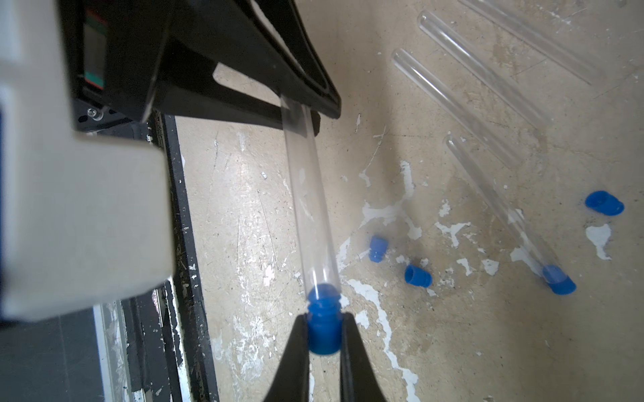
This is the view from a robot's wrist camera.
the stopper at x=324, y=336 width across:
1.3cm
